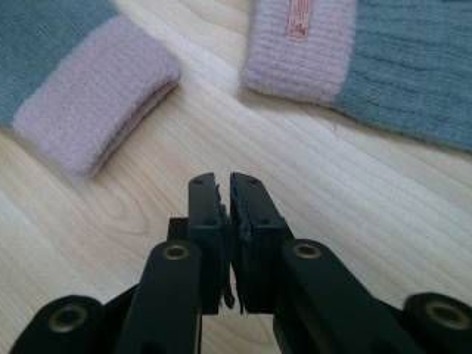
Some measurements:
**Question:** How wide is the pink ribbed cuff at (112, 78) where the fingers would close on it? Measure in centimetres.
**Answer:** Best guess: 5.0 centimetres.

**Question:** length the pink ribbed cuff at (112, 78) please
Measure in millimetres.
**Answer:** Around 78 millimetres long.

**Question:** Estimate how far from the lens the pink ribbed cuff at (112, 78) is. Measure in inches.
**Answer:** Roughly 6.3 inches from the viewpoint.

